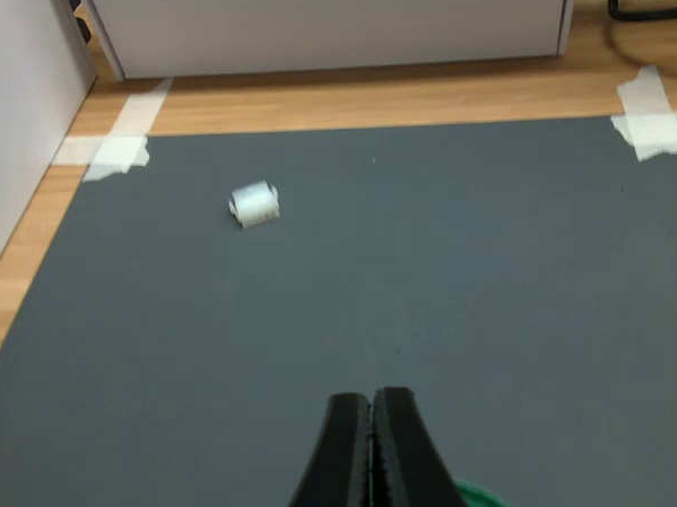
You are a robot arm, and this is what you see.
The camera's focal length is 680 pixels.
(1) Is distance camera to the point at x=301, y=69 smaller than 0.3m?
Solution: No
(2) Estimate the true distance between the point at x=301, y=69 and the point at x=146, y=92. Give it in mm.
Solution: 124mm
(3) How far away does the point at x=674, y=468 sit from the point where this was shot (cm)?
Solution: 29.7cm
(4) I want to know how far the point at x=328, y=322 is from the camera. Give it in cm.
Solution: 37.0cm
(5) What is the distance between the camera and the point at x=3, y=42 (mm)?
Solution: 448mm
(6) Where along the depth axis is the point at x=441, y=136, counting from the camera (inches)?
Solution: 18.2in
